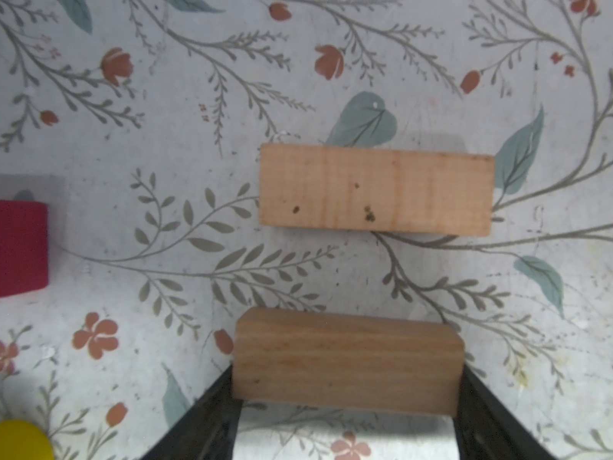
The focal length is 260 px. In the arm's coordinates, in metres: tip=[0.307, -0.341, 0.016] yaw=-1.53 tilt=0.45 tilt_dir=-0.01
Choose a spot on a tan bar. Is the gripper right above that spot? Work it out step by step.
Tan bar: pixel (346, 354)
Spot straight below the gripper: (343, 380)
Gap right in the image ≈ 0.001 m
Gap up in the image ≈ 0.012 m
Image right, in the arm's axes = (cos(yaw), sin(yaw)) = (cos(-1.53), sin(-1.53)) = (0.041, -0.999)
Image up, in the arm's axes = (-sin(yaw), cos(yaw)) = (0.999, 0.041)
Move = gap right * image right + gap up * image up = 0.001 * (0.041, -0.999) + 0.012 * (0.999, 0.041) = (0.012, -0.001) m
Target = tip + move = (0.307, -0.341) + (0.012, -0.001) = (0.319, -0.342) m
Distance to move = sqrt(0.012^2 + (-0.001)^2) = 0.012 m
Lined up (within 0.02 m)? 0.012 < 0.02, so yes
